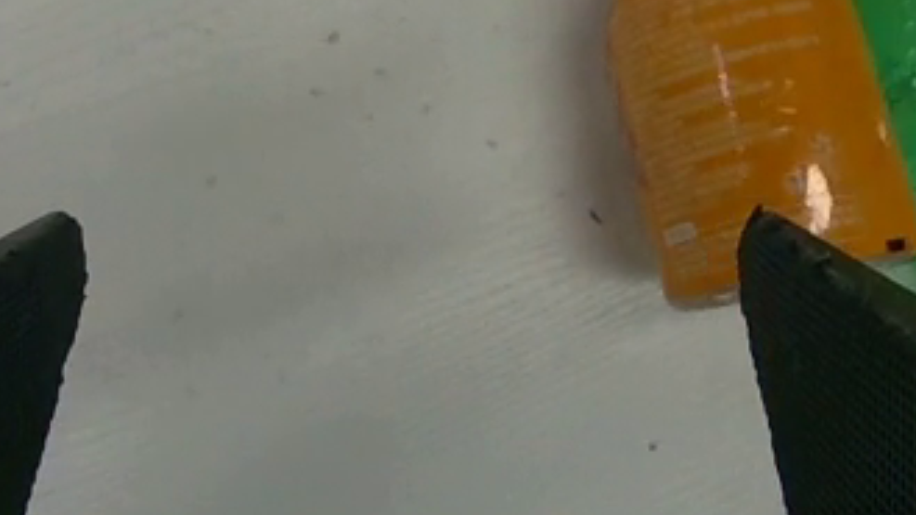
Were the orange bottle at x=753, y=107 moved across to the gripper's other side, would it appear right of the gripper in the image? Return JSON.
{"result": "no"}
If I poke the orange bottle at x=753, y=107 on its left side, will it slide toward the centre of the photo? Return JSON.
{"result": "no"}
